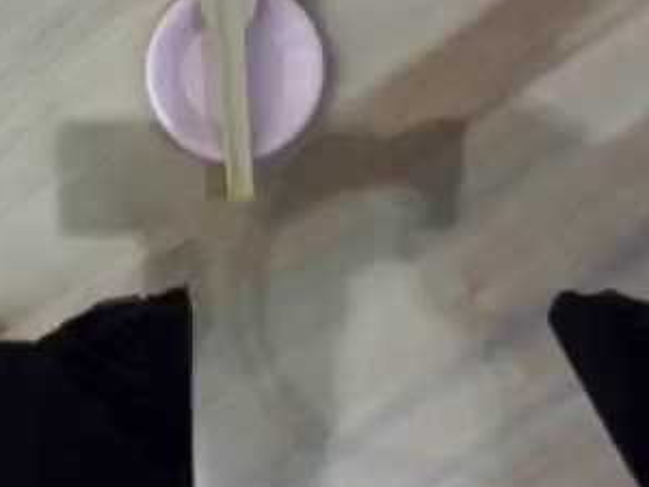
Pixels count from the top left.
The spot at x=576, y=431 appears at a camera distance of 45 centimetres.
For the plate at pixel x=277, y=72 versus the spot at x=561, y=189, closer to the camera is the plate at pixel x=277, y=72.
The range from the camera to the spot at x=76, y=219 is 35 centimetres.
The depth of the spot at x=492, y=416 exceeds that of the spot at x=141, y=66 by 9 centimetres.
